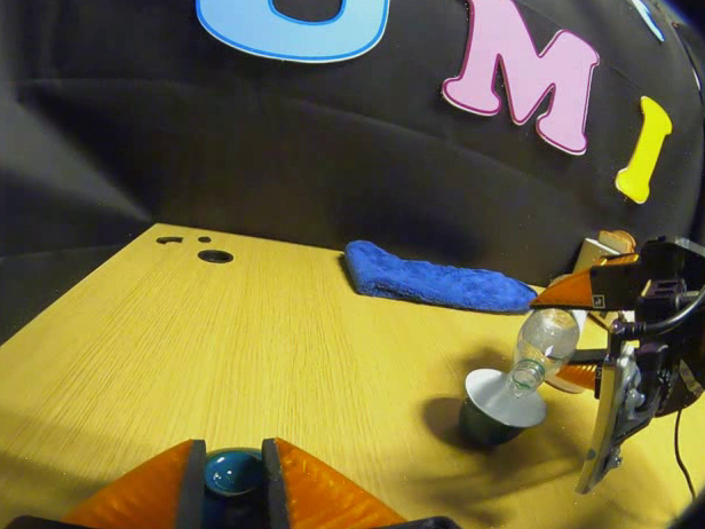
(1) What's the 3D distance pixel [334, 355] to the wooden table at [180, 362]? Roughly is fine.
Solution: About 148mm.
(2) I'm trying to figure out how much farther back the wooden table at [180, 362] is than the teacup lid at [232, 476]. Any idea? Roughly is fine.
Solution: About 156mm.
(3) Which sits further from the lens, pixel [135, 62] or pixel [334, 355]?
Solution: Pixel [135, 62].
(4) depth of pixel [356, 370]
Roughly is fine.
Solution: About 330mm.
